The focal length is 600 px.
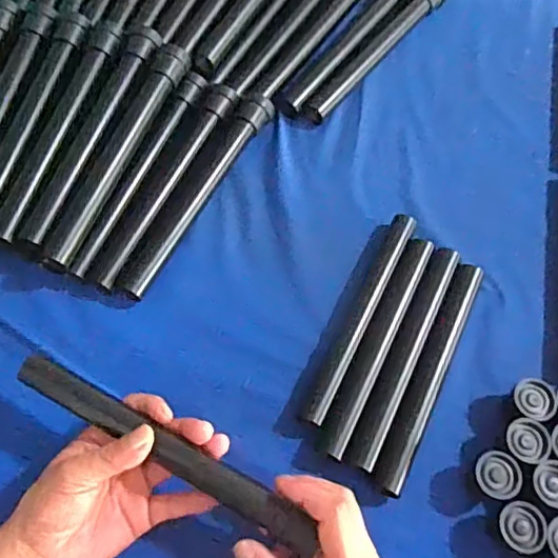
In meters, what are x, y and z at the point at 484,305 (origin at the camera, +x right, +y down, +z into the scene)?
(0.194, 0.025, 0.563)

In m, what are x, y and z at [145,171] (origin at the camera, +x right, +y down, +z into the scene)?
(-0.127, -0.103, 0.568)

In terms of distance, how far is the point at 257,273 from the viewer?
1.814 feet

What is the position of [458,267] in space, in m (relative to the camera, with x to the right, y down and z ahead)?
(0.167, -0.010, 0.556)

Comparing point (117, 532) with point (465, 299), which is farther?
point (465, 299)

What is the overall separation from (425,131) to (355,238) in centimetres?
16.1

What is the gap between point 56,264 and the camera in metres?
0.52

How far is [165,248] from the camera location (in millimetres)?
545

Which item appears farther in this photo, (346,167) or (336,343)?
(346,167)

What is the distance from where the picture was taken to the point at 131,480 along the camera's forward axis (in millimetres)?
439

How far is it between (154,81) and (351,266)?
262 millimetres

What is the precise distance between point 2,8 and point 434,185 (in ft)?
1.54

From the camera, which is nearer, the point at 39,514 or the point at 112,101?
the point at 39,514

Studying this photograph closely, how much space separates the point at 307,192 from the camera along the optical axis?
594 mm

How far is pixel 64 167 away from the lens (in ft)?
1.77

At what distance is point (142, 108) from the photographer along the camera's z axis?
0.57 metres

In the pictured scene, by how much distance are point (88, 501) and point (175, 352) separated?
14.4 centimetres

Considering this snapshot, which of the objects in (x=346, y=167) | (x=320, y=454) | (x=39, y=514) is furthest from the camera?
(x=346, y=167)

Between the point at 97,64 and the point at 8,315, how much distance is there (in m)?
0.26

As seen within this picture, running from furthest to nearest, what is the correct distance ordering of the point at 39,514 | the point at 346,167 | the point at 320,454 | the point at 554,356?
the point at 346,167 → the point at 554,356 → the point at 320,454 → the point at 39,514

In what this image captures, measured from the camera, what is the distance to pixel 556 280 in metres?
0.57

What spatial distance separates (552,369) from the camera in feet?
1.74
